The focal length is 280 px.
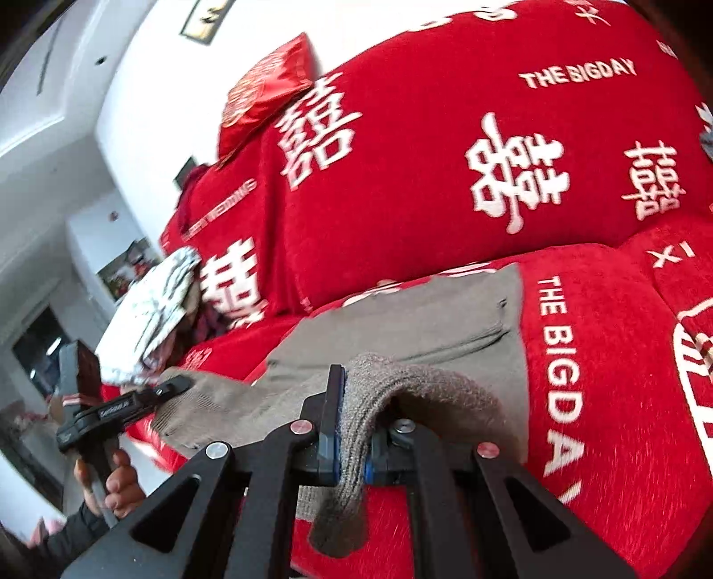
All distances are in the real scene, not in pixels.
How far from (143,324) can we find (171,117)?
1.073 metres

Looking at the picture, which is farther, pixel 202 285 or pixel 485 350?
pixel 202 285

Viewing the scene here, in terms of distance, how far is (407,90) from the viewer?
0.402 m

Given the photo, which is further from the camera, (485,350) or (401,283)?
(401,283)

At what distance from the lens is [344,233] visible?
0.570m

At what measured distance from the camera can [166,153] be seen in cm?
107.6

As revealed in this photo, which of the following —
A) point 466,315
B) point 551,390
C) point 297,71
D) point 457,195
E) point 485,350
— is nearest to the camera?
point 551,390

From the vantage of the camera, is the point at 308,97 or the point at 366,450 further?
the point at 308,97

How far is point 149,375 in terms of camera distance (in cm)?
71.9

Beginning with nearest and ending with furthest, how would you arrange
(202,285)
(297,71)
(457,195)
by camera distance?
(457,195)
(297,71)
(202,285)

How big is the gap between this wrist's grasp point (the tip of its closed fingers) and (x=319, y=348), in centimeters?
33.9

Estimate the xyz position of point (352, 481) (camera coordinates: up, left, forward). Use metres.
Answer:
(-0.054, -0.001, 0.071)

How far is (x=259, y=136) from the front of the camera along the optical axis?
0.642m

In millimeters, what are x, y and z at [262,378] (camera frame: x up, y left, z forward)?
(-130, 152, 452)

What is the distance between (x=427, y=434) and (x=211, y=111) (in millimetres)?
1299

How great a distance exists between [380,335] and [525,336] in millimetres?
212

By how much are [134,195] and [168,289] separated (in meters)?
1.269

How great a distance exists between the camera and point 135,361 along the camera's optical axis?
2.191 feet

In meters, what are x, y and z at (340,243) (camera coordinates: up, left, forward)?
(0.132, 0.020, 0.583)

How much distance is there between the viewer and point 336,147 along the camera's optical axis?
51.5cm

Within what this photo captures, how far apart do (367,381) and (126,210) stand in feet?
7.853

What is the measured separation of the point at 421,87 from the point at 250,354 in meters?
0.713

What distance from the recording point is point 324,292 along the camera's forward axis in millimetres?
687

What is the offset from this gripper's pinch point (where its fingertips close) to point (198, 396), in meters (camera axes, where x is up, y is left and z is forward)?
(-0.059, 0.158, 0.113)

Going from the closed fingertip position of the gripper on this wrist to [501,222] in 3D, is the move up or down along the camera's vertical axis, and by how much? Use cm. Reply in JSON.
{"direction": "up", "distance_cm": 17.9}

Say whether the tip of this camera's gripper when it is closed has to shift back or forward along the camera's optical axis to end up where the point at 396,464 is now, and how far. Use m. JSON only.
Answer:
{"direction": "back", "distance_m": 0.060}

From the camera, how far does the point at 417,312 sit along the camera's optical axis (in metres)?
0.412
